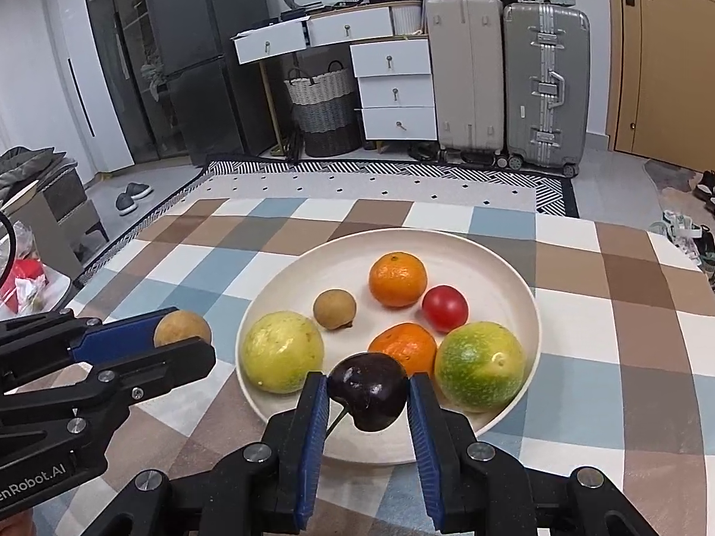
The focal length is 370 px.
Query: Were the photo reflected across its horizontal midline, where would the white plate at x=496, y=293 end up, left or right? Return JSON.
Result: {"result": "right"}
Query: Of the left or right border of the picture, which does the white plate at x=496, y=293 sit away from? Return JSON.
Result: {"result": "left"}
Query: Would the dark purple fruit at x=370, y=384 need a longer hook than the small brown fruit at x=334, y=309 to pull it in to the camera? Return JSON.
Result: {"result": "no"}
